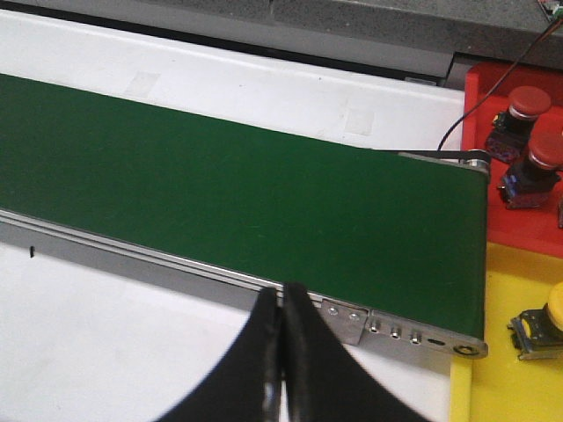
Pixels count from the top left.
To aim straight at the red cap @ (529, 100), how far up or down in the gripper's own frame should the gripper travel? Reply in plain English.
Looks like 15 mm up.
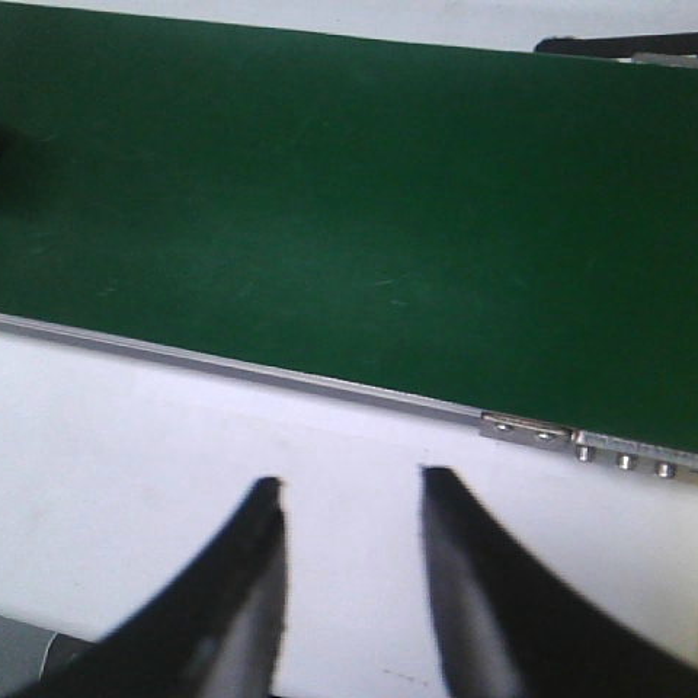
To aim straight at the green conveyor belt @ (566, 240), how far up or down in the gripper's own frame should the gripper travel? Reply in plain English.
Looks like 6 mm up.
